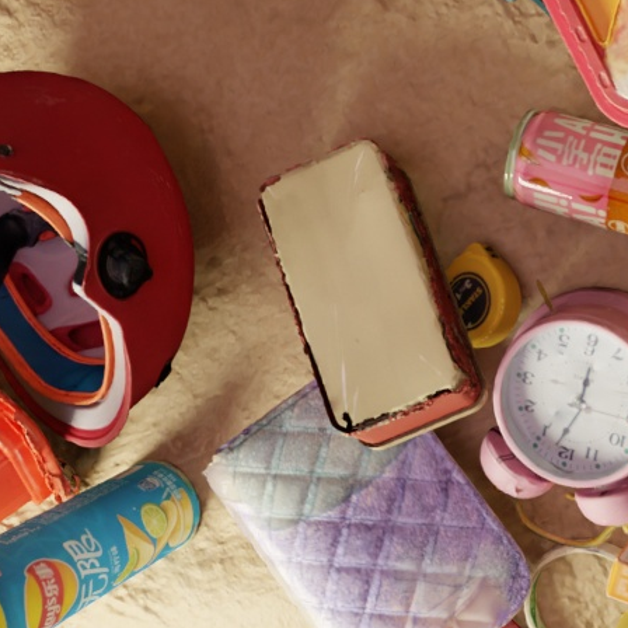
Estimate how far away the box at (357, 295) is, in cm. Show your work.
Edge pixels: (317, 159), (418, 435)
Real size ≈ 17.2 cm
Size in the image = sqrt((418 - 317)^2 + (435 - 159)^2) = 294 px
Focal length ≈ 1290 px
Distance from the camera = focal length * real size / size in the image = 1290 * 17.2 / 294 = 75.5 cm
